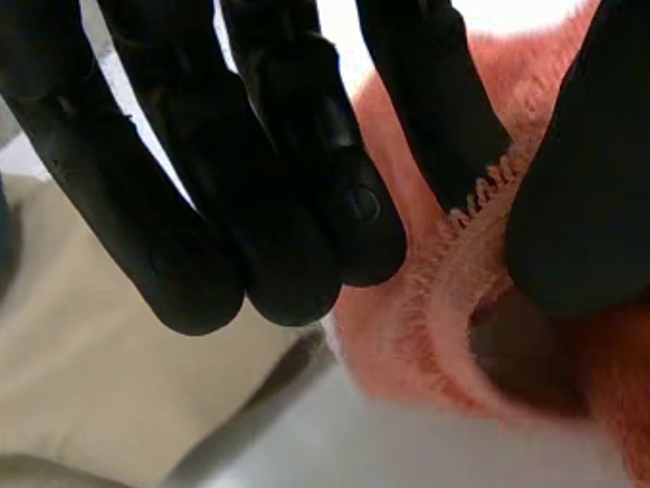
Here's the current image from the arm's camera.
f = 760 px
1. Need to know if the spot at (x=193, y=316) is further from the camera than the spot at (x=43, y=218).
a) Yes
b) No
b) No
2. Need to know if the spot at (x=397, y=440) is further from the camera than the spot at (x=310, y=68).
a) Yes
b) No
a) Yes
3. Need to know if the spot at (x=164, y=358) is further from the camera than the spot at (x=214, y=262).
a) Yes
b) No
a) Yes
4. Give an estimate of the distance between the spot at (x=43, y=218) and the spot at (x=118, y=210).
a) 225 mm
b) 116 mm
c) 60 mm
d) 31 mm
a) 225 mm
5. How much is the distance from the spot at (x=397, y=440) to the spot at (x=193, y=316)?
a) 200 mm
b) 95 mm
b) 95 mm
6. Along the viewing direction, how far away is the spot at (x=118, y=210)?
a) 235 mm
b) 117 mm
b) 117 mm
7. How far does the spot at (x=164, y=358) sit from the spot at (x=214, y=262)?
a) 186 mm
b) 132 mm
b) 132 mm
